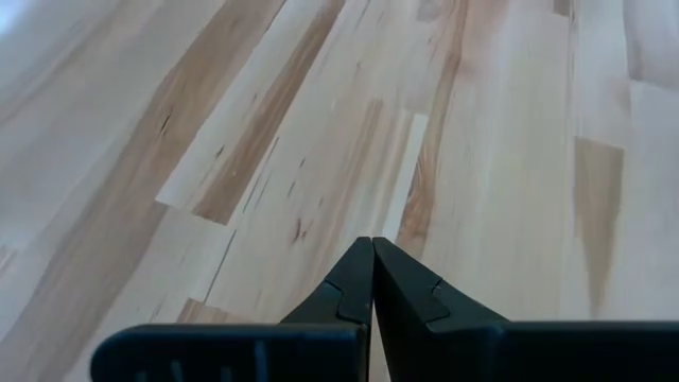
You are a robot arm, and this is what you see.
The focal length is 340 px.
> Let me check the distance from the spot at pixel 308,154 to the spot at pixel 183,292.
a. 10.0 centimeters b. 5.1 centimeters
a. 10.0 centimeters
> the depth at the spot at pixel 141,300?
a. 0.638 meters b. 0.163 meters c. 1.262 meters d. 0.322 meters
b. 0.163 meters
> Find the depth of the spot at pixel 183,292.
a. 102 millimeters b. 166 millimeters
b. 166 millimeters
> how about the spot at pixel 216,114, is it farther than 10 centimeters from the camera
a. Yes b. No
a. Yes
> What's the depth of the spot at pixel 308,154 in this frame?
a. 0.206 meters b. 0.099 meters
a. 0.206 meters
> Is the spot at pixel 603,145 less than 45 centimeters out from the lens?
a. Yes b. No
a. Yes
